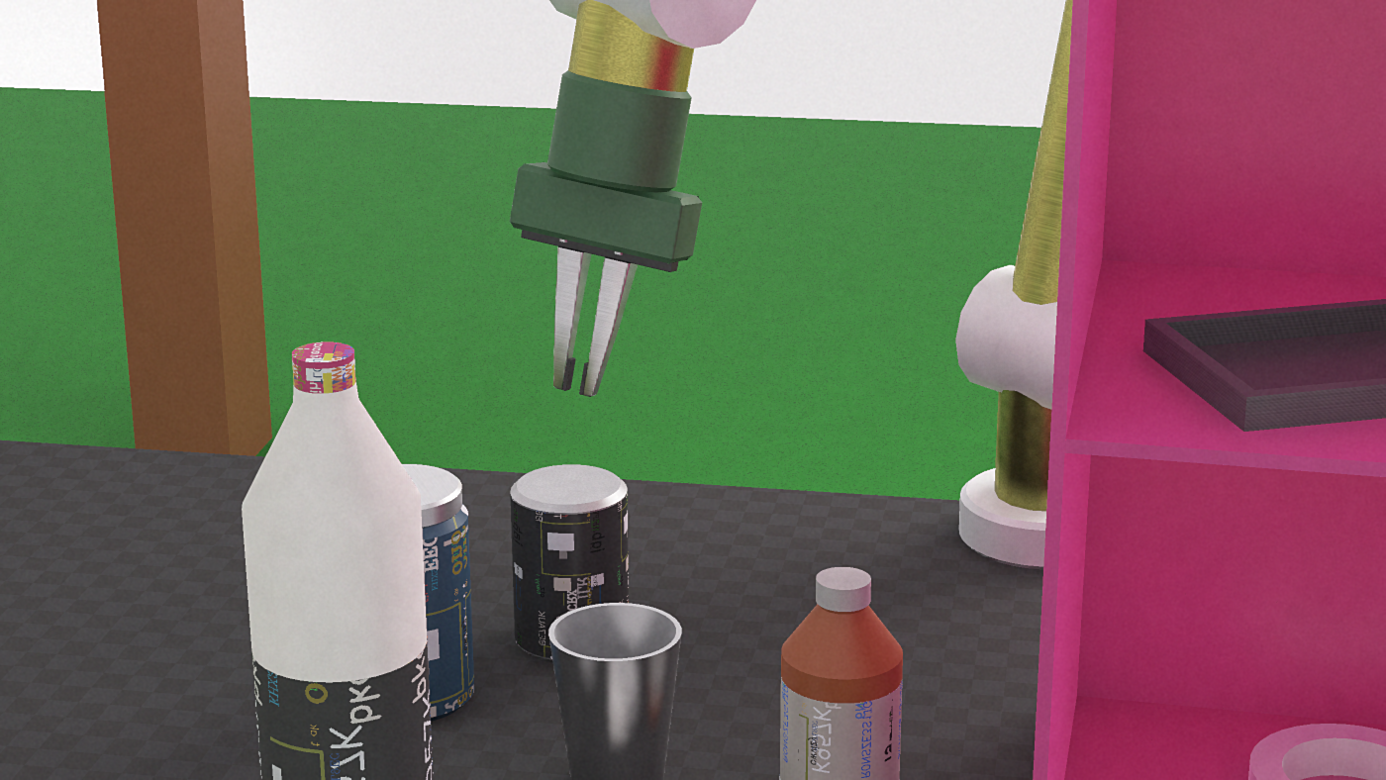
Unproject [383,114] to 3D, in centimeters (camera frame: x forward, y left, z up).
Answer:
(600.0, 75.0, 66.9)

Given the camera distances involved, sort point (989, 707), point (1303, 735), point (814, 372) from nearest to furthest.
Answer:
point (1303, 735) < point (989, 707) < point (814, 372)

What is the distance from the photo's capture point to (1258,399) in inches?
45.68

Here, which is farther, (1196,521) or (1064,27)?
(1064,27)

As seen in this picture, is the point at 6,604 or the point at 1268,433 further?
the point at 6,604

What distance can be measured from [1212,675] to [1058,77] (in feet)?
1.38

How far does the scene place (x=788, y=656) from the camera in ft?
4.43

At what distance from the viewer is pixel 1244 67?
1364mm

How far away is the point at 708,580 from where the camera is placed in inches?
66.60

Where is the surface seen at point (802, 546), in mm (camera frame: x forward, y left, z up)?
(1744, -77, -111)

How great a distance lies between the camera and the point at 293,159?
5.60 m

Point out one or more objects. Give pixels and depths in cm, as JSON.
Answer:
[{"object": "cup", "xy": [617, 692], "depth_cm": 136.9}, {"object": "bottle", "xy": [337, 590], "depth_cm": 119.5}]

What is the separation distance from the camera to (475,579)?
169.4cm

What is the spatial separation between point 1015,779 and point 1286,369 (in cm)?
32.6

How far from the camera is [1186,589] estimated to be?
1477mm

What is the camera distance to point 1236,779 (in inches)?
55.83

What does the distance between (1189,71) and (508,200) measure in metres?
3.98

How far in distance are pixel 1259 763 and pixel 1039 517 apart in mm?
349
